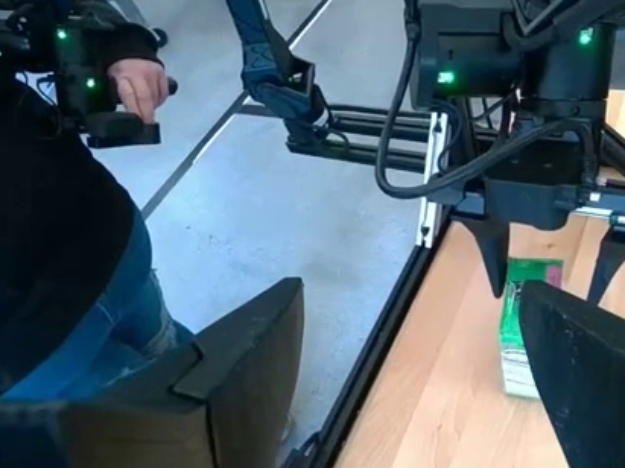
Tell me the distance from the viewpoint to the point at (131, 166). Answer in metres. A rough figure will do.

It's 2.58 m away.

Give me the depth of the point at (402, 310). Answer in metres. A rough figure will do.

It's about 0.53 m away.

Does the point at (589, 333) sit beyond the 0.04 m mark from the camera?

Yes.

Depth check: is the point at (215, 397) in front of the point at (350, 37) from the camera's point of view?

Yes.

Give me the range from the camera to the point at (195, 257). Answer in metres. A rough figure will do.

The camera is 1.99 m from the point at (195, 257).

